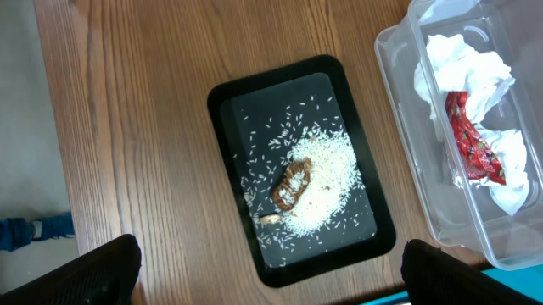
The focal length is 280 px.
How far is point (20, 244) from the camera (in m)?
1.08
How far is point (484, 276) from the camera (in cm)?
6.8
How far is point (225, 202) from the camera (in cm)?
39.0
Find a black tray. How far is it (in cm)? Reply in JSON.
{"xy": [249, 100], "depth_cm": 39.6}
